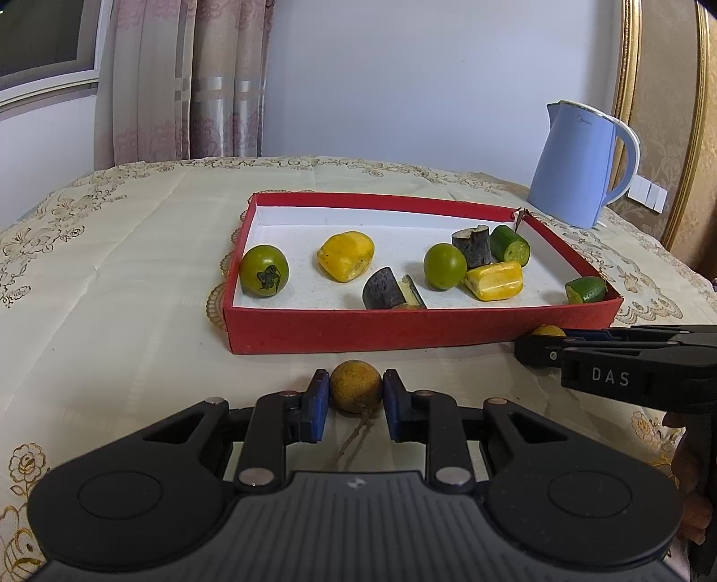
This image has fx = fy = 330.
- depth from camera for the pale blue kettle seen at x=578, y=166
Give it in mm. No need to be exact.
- Approximately 476 mm.
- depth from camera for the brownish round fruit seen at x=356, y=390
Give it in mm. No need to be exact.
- Approximately 145 mm.
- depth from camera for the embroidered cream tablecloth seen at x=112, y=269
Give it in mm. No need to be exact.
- Approximately 234 mm.
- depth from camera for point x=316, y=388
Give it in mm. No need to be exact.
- Approximately 124 mm.
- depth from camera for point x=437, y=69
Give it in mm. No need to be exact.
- Approximately 945 mm.
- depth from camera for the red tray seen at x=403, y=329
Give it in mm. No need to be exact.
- Approximately 188 mm.
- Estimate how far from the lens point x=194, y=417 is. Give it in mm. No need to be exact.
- It's roughly 85 mm from the lens.
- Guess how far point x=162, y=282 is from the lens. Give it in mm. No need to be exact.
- Close to 230 mm.
